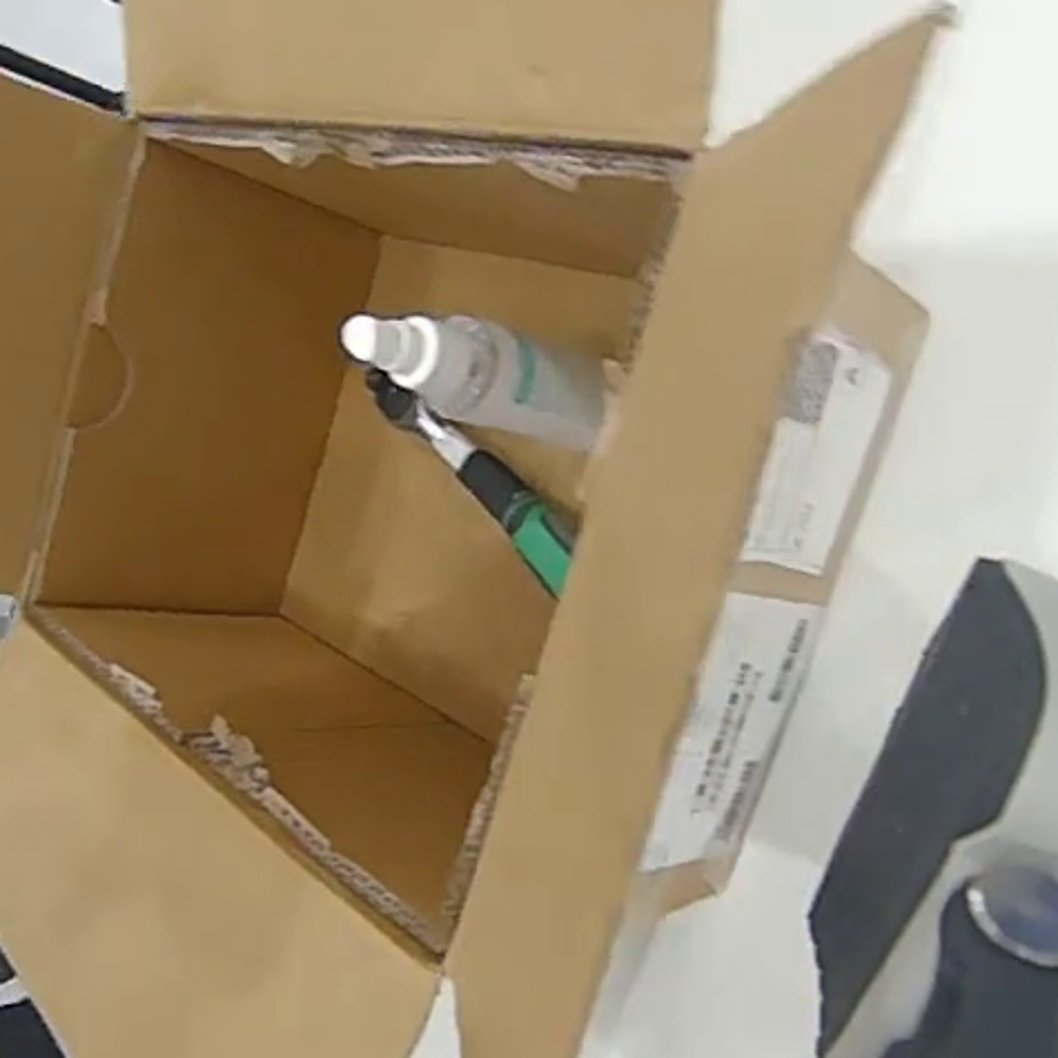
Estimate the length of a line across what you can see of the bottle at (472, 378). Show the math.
Real size ~ 4.1 cm
Endpoints: (461, 427), (486, 321)
Apparent size = sqrt((486 - 461)**2 + (427 - 321)**2) = 109 px
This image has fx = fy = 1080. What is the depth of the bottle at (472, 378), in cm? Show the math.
Distance from the camera = focal length * real size / apparent size = 1080 * 4.1 / 109 = 40.6 cm
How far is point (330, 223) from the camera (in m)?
0.559
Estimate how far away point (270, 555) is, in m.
0.601
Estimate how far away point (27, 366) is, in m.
0.484
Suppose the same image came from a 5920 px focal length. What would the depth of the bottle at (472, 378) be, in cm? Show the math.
Distance from the camera = focal length * real size / apparent size = 5920 * 4.1 / 109 = 222.7 cm
